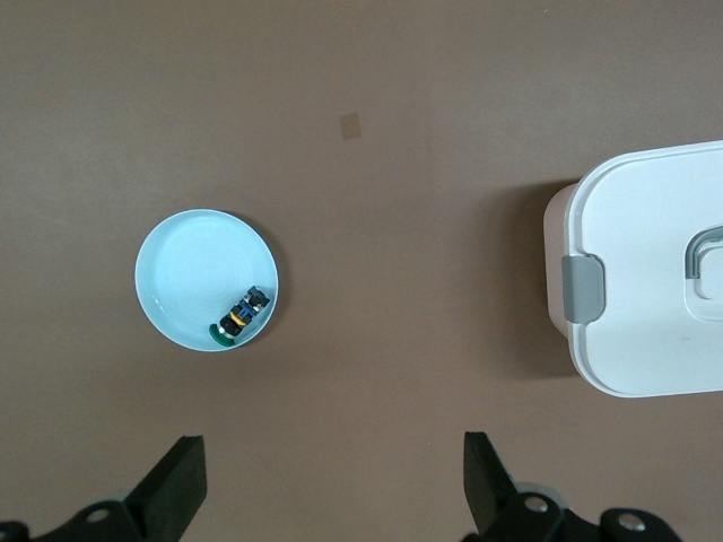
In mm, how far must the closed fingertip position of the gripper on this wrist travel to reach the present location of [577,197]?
339

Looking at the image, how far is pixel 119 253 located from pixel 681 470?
2.673ft

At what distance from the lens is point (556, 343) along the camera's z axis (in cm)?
57.3

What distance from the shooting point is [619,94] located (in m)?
0.520

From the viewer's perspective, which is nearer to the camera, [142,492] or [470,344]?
[142,492]

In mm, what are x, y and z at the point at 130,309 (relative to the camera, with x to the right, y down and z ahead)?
(-315, 46, 584)

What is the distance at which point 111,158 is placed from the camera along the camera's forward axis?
1.810 ft

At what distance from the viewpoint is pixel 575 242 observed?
1.335ft

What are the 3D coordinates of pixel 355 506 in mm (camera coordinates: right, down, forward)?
(-14, 329, 621)

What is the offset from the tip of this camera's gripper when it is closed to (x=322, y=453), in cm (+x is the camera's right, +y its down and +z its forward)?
(-4.9, 18.5, 44.5)

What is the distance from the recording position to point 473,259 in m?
0.558

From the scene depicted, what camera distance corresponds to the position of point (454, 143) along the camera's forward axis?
53.6 centimetres

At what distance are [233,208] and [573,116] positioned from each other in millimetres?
434

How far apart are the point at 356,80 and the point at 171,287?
354 millimetres

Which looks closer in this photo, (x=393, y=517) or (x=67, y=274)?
(x=67, y=274)

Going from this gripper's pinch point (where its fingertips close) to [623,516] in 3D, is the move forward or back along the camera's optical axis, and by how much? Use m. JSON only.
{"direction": "back", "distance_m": 0.068}

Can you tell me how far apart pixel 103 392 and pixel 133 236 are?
8.90 inches

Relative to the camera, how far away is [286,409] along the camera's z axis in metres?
0.600

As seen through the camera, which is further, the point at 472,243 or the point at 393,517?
the point at 393,517

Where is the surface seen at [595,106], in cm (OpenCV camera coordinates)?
(27.8, -20.4, 52.3)

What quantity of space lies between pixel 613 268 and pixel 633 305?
4.1 centimetres

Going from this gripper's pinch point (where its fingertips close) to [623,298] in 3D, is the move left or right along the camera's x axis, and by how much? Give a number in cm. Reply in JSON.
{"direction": "right", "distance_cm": 25.4}

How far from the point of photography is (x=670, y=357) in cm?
41.8

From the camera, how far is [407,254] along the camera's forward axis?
0.560 metres

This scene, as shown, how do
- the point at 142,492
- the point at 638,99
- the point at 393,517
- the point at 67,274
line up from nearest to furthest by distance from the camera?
the point at 142,492 < the point at 638,99 < the point at 67,274 < the point at 393,517

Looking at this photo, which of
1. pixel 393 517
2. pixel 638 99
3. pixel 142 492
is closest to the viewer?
pixel 142 492

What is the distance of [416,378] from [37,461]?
0.556 meters
